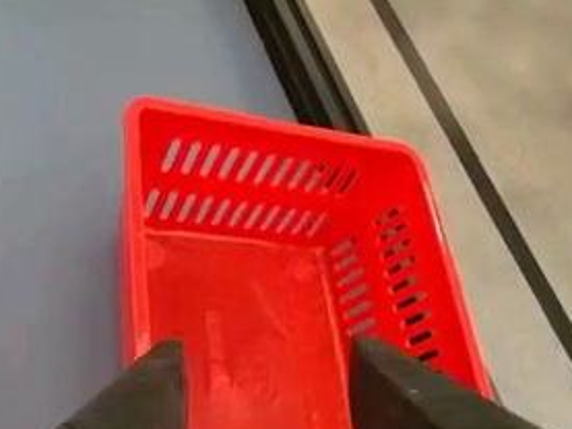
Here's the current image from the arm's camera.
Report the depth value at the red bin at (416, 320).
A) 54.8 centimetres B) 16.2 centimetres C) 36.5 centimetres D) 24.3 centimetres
D
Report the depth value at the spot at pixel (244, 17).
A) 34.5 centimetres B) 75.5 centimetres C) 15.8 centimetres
A
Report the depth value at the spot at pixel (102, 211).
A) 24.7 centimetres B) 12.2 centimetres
A
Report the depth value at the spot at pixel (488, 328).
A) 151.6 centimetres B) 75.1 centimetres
A
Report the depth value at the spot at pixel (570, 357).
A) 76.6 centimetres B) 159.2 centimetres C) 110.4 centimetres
B
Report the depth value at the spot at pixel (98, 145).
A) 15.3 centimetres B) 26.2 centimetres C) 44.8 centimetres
B
